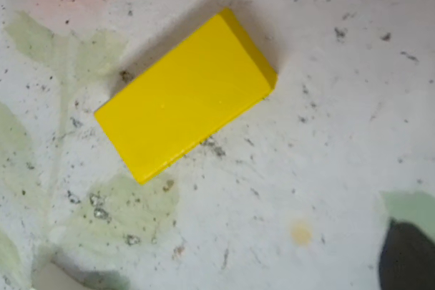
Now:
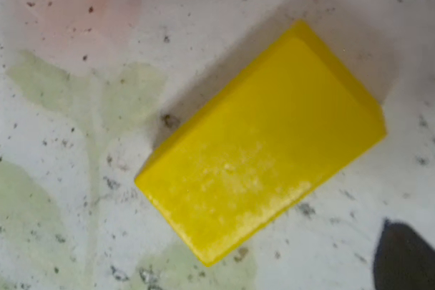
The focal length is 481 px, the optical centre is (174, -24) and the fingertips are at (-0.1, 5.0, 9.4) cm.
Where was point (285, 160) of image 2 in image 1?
[204, 109]
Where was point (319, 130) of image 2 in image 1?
[230, 89]
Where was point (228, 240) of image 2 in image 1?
[157, 163]
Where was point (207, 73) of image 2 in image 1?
[157, 41]
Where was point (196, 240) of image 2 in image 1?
[134, 168]
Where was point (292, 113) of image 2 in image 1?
[214, 76]
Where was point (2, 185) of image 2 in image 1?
out of view
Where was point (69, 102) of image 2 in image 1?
[51, 56]
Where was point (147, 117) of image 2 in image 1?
[109, 72]
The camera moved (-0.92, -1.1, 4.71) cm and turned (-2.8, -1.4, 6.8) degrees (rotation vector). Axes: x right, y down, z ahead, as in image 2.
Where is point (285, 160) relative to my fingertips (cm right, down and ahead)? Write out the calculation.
Match in image 1: (204, 109)
Lens distortion: small
Without the rotation = (204, 109) rotated by (2.8, 1.4, -6.8) degrees = (229, 79)
Shift in y = 79 - 160 = -81 px
Pixels from centre = 79 - (-24) = 103 px
Depth = (focal length * move down - pixels from centre * move ahead) / shift = (481 * (-1.1) - 103 * 4.71) / (-81) = (-529.1 - 485.13) / (-81) = -1014.23 / (-81) = 12.5 cm
Right of the camera ~ 2.9 cm
Down from the camera ~ 4.4 cm
From the fingertips = (right, down, depth) - fingertips = (2.9, 4.4, 12.5) - (-0.1, 5.0, 9.4) = (3.0, -0.6, 3.1) cm
Is that point where the fingertips would close? no
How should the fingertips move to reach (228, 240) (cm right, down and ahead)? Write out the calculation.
Match in image 1: (157, 163)
Lens distortion: small
Without the rotation = (157, 163) rotated by (2.8, 1.4, -6.8) degrees = (189, 136)
Shift in y = 136 - 240 = -104 px
Pixels from centre = 136 - (-24) = 160 px
Depth = (focal length * move down - pixels from centre * move ahead) / shift = (481 * (-1.1) - 160 * 4.71) / (-104) = (-529.1 - 753.6) / (-104) = -1282.7 / (-104) = 12.3 cm
Right of the camera ~ 1.4 cm
Down from the camera ~ 6.3 cm
From the fingertips = (right, down, depth) - fingertips = (1.4, 6.3, 12.3) - (-0.1, 5.0, 9.4) = (1.5, 1.3, 2.9) cm
Is that point where the fingertips would close? no
